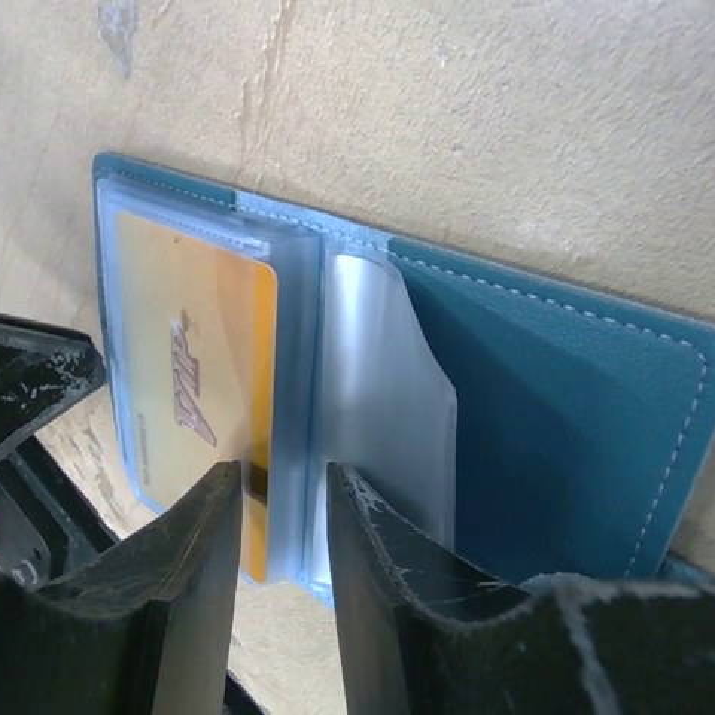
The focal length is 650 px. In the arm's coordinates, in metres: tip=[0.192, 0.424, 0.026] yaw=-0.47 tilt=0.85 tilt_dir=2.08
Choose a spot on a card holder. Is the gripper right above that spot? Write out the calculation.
Card holder: pixel (590, 379)
Spot straight below the gripper: (280, 481)
Gap right in the image ~ 0.059 m
Gap up in the image ~ 0.039 m
Image right, in the arm's axes = (cos(yaw), sin(yaw)) = (cos(-0.47), sin(-0.47)) = (0.892, -0.453)
Image up, in the arm's axes = (-sin(yaw), cos(yaw)) = (0.453, 0.892)
Move = gap right * image right + gap up * image up = 0.059 * (0.892, -0.453) + 0.039 * (0.453, 0.892) = (0.070, 0.008) m
Target = tip + move = (0.192, 0.424) + (0.070, 0.008) = (0.262, 0.432) m
Length of the move = sqrt(0.070**2 + 0.008**2) = 0.070 m
Lined up (within 0.02 m)? 0.070 >= 0.02, so no
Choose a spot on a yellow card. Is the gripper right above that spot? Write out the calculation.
Yellow card: pixel (195, 289)
Spot straight below the gripper: (280, 481)
Gap right in the image ~ -0.023 m
Gap up in the image ~ 0.041 m
Image right, in the arm's axes = (cos(yaw), sin(yaw)) = (cos(-0.47), sin(-0.47)) = (0.892, -0.453)
Image up, in the arm's axes = (-sin(yaw), cos(yaw)) = (0.453, 0.892)
Move = gap right * image right + gap up * image up = -0.023 * (0.892, -0.453) + 0.041 * (0.453, 0.892) = (-0.002, 0.047) m
Target = tip + move = (0.192, 0.424) + (-0.002, 0.047) = (0.190, 0.471) m
Length of the move = sqrt((-0.002)**2 + 0.047**2) = 0.047 m
Lined up (within 0.02 m)? 0.047 >= 0.02, so no
